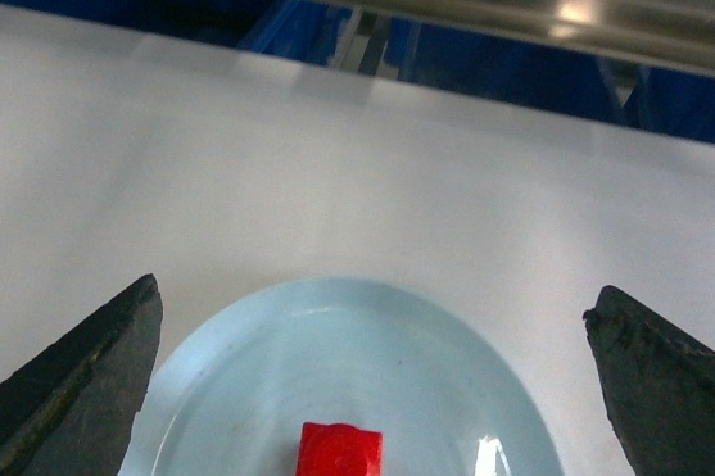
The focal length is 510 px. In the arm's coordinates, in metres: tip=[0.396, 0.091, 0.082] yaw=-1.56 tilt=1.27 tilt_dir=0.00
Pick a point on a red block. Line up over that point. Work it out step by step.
Red block: at (339, 449)
Spot straight below the gripper: (342, 442)
Gap right in the picture ≈ -0.001 m
Gap up in the picture ≈ -0.002 m
Picture right, in the arm's axes = (cos(yaw), sin(yaw)) = (cos(-1.56), sin(-1.56)) = (0.011, -1.000)
Picture up, in the arm's axes = (-sin(yaw), cos(yaw)) = (1.000, 0.011)
Move = gap right × picture right + gap up × picture up = -0.001 × (0.011, -1.000) + (-0.002) × (1.000, 0.011) = (-0.002, 0.001) m
Goal = tip + move = (0.396, 0.091) + (-0.002, 0.001) = (0.394, 0.092) m
Length of the move = √((-0.002)² + 0.001²) = 0.002 m
Lined up before the move (within 0.02 m)? 0.002 < 0.02, so yes
